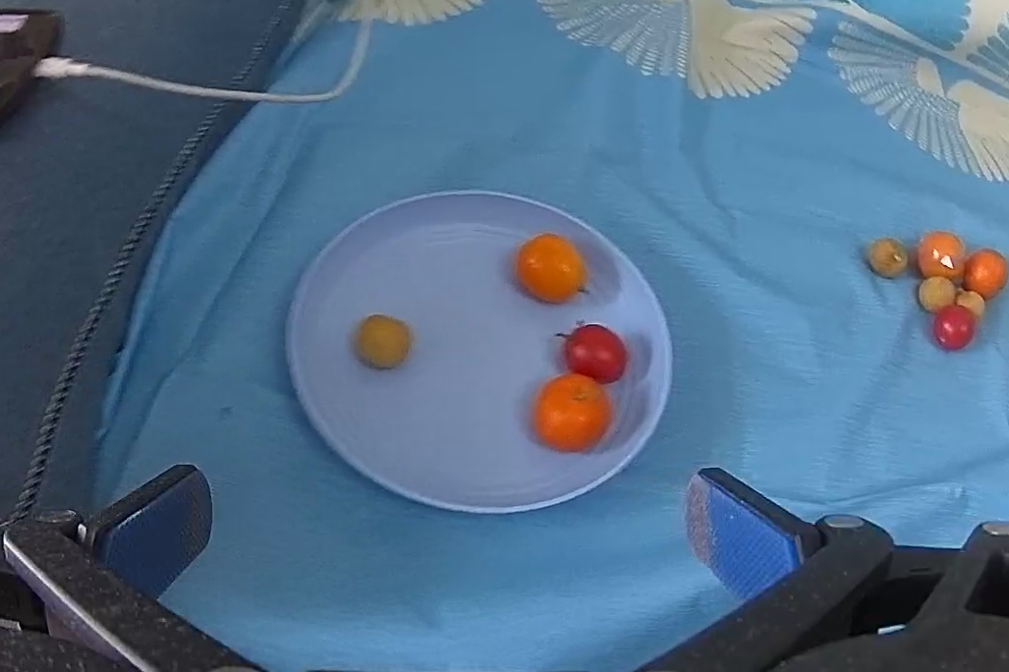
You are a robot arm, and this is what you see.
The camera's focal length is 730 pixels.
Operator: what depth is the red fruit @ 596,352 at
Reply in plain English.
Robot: About 35.9 cm.
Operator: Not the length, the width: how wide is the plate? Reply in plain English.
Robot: Somewhere near 19.2 cm.
